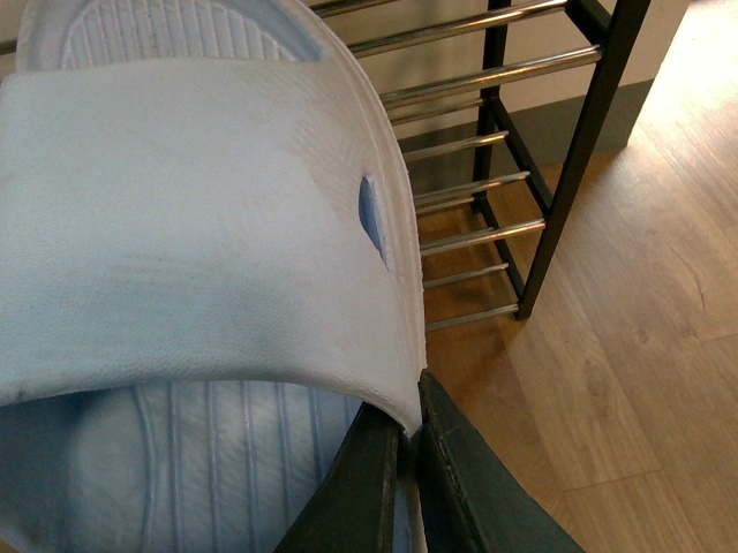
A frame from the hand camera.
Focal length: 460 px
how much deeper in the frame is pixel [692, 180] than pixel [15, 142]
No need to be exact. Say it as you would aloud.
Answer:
Twenty-three inches
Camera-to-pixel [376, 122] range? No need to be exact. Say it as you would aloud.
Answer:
Five inches
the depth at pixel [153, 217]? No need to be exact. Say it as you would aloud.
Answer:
Three inches
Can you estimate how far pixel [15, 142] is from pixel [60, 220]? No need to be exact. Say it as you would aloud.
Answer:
One inch
